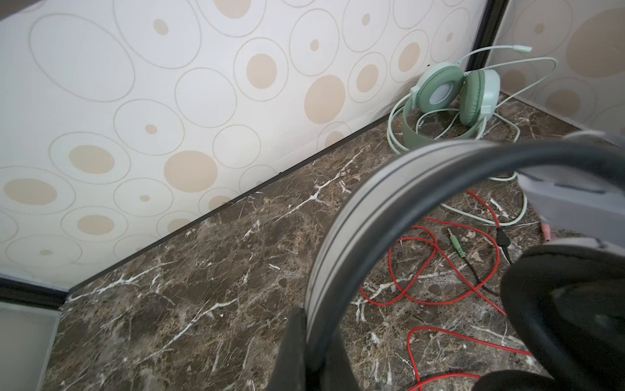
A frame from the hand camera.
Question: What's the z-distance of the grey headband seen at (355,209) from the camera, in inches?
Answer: That's 3.0 in.

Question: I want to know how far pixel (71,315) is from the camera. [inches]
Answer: Around 18.6 in.

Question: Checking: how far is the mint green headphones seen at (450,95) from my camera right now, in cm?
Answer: It's roughly 48.7 cm from the lens.

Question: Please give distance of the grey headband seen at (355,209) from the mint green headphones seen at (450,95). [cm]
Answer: 54.9 cm

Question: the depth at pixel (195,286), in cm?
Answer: The camera is 43.5 cm from pixel (195,286).

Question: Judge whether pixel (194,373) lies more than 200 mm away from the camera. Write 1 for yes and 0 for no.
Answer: 1

